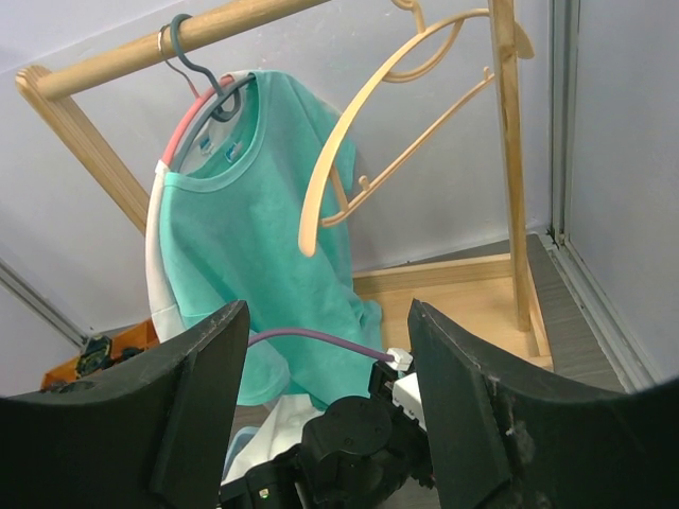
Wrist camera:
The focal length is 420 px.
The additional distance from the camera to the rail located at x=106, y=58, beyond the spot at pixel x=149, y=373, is 365 mm.
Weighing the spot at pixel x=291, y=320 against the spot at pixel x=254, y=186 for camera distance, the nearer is the spot at pixel x=254, y=186.
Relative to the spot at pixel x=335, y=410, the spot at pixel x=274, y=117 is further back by 197 mm.
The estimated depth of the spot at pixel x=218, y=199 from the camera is 448 mm.
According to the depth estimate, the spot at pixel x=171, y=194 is 397 mm from the camera.
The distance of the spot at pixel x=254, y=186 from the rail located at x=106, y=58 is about 206 mm.
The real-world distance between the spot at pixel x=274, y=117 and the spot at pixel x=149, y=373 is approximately 509 mm.
